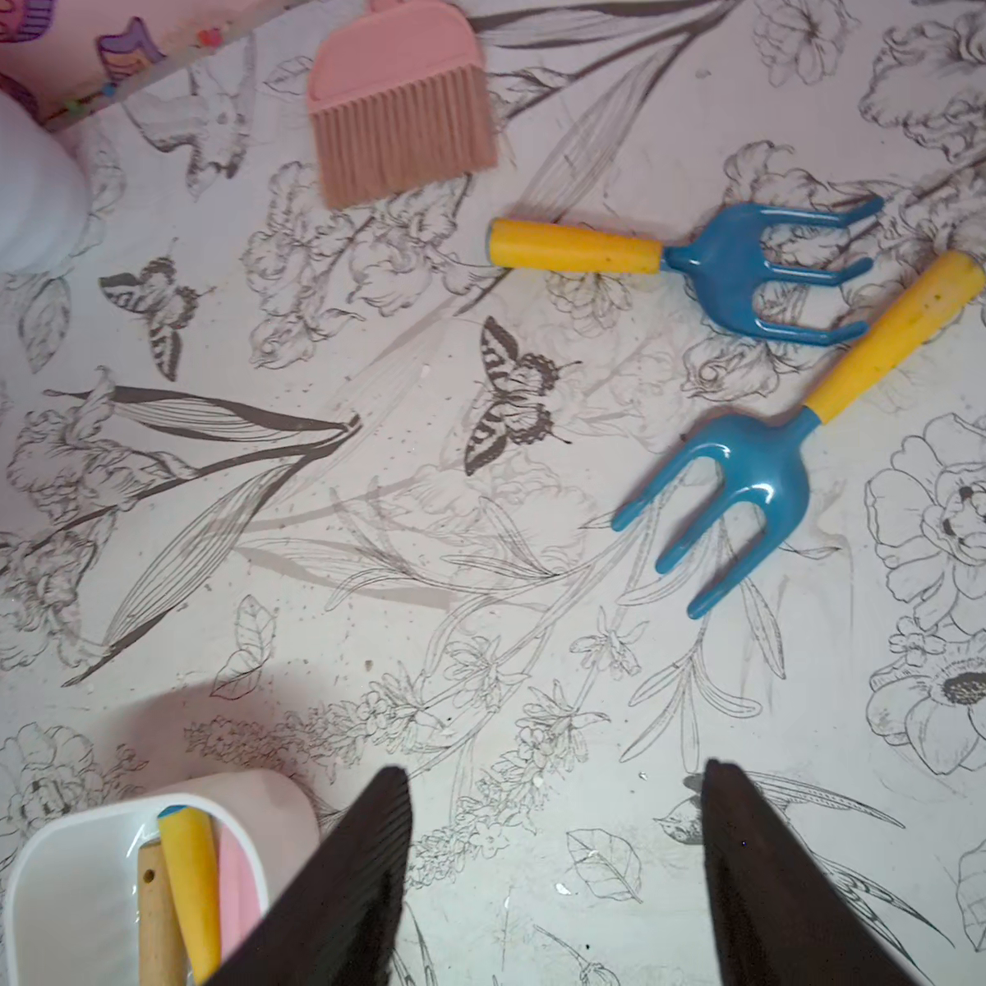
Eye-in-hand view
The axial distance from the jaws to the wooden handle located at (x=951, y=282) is 0.23 metres.
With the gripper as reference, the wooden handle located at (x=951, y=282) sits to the right.
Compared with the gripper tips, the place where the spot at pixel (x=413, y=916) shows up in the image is lower.
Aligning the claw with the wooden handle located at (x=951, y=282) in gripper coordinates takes 0.19 metres right and 0.05 metres up.
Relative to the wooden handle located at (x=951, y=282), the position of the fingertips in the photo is lower.
